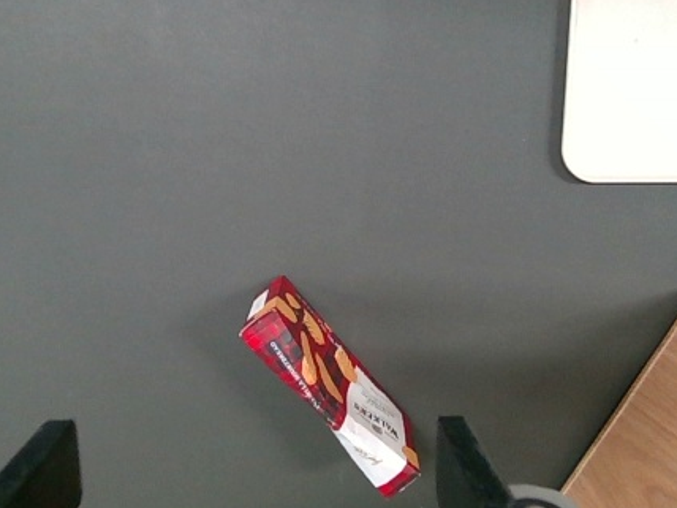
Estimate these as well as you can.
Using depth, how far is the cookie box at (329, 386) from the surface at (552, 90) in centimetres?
35.5 cm.

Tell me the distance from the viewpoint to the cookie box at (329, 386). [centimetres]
57.1 cm.

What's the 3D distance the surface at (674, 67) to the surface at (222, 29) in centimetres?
43.7 cm.

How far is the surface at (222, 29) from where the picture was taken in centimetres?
57.5 cm.

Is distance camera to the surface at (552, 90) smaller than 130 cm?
Yes.

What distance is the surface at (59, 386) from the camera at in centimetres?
64.9 cm.

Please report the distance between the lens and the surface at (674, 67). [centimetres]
60.1 cm.

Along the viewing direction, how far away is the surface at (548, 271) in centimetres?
64.2 cm.

